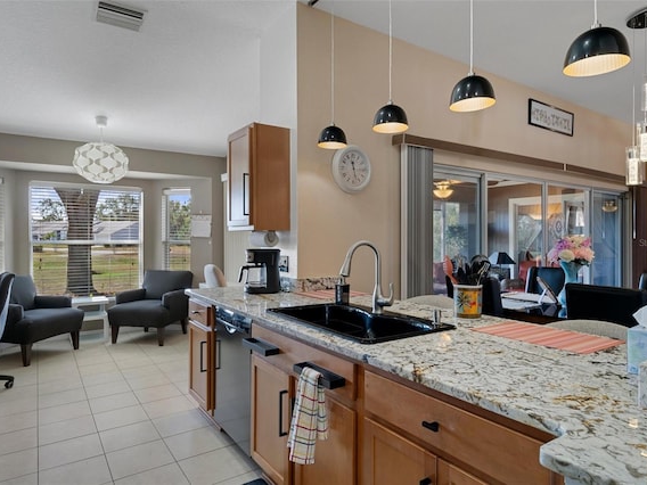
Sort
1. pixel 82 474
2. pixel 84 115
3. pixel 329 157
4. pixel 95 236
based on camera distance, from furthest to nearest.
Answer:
1. pixel 95 236
2. pixel 84 115
3. pixel 329 157
4. pixel 82 474

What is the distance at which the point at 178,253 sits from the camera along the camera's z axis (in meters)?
6.72

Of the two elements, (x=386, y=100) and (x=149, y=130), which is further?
(x=149, y=130)

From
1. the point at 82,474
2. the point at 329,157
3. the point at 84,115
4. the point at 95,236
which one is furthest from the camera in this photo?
the point at 95,236

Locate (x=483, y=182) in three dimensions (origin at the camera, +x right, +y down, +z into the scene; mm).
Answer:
(1554, -582, 4078)

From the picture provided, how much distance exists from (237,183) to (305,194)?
521 mm

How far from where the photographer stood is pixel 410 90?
3.48 m

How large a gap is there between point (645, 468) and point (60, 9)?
3417 millimetres

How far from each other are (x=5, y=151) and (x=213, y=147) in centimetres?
252

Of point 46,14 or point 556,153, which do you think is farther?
point 556,153

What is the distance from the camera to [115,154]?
13.5 ft

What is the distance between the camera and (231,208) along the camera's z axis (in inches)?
124

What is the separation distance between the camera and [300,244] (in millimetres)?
2892

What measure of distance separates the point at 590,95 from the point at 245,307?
4.65m

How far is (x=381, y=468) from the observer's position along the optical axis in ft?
4.55

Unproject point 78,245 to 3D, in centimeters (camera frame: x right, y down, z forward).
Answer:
(-366, 4, 612)

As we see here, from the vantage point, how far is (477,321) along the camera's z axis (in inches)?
77.6

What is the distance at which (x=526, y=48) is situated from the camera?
350 cm

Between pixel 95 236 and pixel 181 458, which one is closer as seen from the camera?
pixel 181 458

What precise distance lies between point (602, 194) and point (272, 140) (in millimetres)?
5005

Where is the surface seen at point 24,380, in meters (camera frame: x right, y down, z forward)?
(-2.78, 1.29, 3.81)

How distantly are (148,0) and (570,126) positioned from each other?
4.68 metres

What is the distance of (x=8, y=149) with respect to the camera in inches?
196
